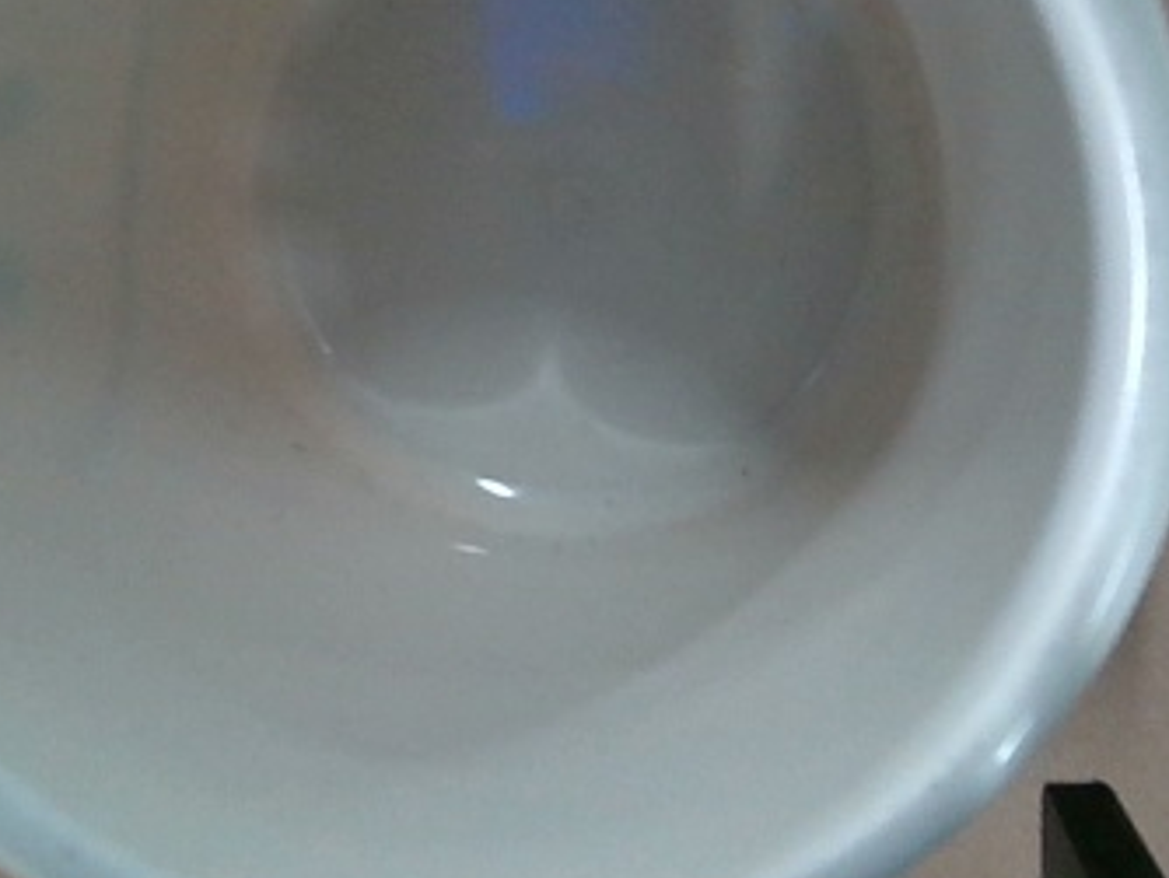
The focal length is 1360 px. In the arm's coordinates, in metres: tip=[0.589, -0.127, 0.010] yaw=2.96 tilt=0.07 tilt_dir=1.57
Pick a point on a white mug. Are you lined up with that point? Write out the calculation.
White mug: pixel (428, 239)
Going straight down, the gripper lands at: (647, 806)
Offset right in the picture ≈ -0.026 m
Offset up in the picture ≈ 0.067 m
Picture right, in the arm's axes = (cos(yaw), sin(yaw)) = (cos(2.96), sin(2.96)) = (-0.984, 0.181)
Picture up, in the arm's axes = (-sin(yaw), cos(yaw)) = (-0.181, -0.984)
Move = offset right * picture right + offset up * picture up = -0.026 * (-0.984, 0.181) + 0.067 * (-0.181, -0.984) = (0.013, -0.071) m
Target = tip + move = (0.589, -0.127) + (0.013, -0.071) = (0.602, -0.198) m
Distance to move = sqrt(0.013^2 + (-0.071)^2) = 0.072 m
Lined up (within 0.02 m)? 0.072 >= 0.02, so no
